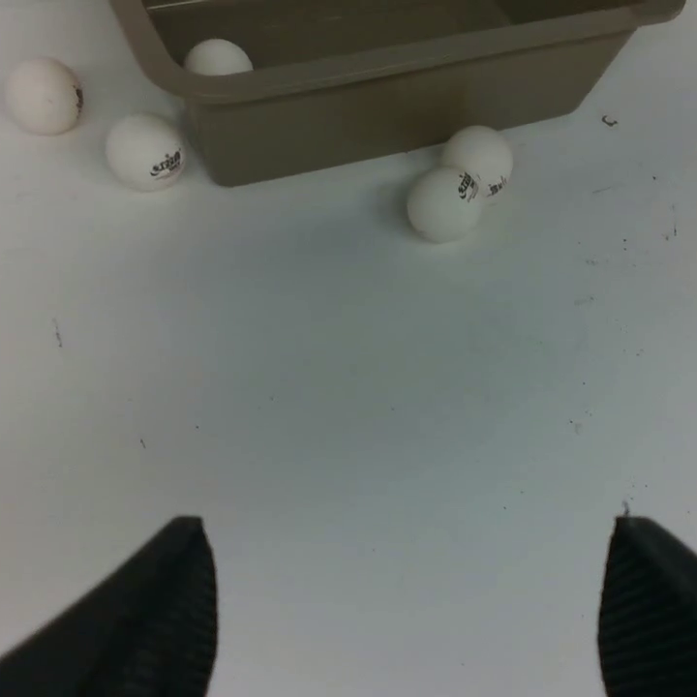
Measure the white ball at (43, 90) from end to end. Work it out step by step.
Actual size: about 3.9 cm
Edge pixels: (43, 58), (43, 135)
Size in the image = 135 - 58 = 77 px
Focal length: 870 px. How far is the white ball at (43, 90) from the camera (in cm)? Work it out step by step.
Depth = focal length * actual size / size in the image = 870 * 3.9 / 77 = 44.1 cm
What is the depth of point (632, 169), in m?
0.536
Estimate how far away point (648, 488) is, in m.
0.401
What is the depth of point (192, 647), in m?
0.104
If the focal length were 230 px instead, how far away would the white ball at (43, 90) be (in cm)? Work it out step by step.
Depth = focal length * actual size / size in the image = 230 * 3.9 / 77 = 11.6 cm
